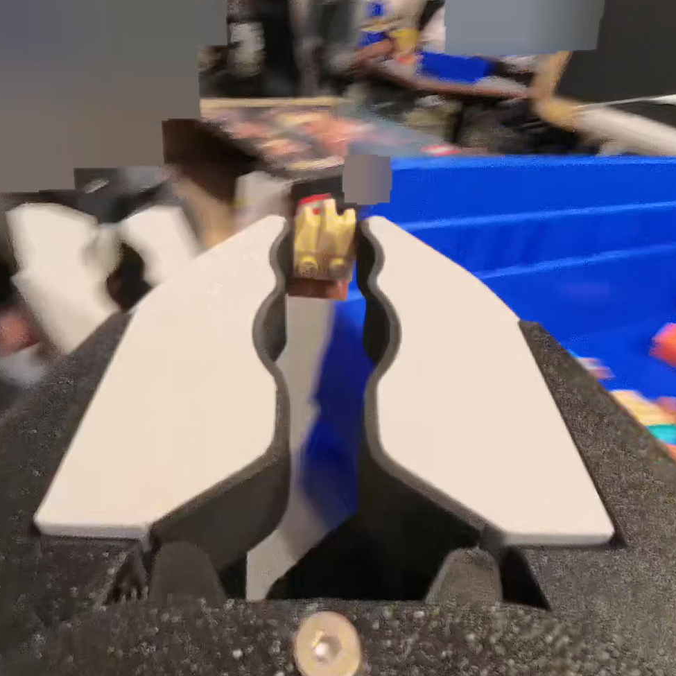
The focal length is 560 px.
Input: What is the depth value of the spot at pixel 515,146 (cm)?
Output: 434.0 cm
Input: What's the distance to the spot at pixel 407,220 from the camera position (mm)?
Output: 210 mm
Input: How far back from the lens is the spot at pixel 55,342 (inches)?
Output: 7.7 in
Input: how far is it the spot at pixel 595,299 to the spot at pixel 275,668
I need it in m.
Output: 0.299 m
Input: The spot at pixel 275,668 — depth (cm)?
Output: 5.3 cm
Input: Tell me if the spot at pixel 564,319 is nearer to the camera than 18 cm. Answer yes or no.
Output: no
